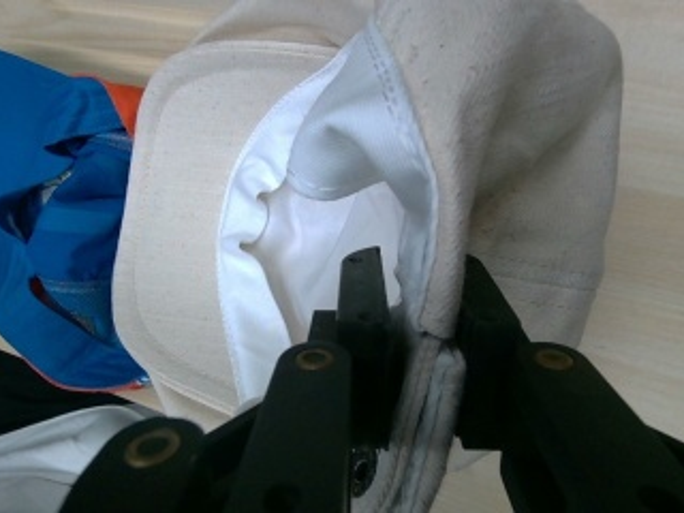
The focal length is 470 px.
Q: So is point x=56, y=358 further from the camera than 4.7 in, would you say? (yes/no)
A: yes
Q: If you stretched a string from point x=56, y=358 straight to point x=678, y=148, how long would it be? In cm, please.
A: 35.6 cm
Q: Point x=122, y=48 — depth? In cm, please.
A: 30.2 cm
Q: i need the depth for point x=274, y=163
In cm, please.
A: 23.1 cm
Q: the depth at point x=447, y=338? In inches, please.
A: 3.1 in
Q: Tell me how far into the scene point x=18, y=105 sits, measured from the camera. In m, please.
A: 0.296 m
